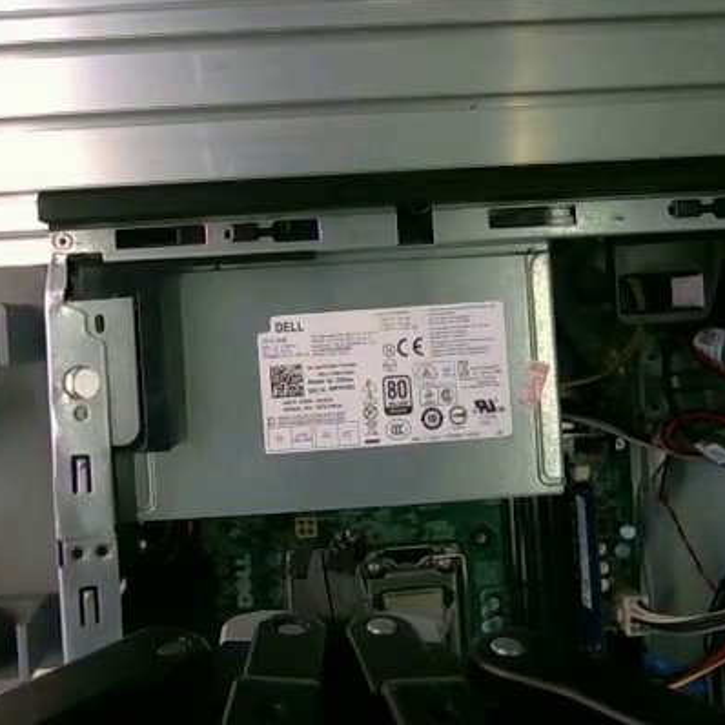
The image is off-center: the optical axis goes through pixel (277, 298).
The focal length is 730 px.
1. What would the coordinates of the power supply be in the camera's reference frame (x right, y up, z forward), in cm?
(1.8, -3.0, 22.4)
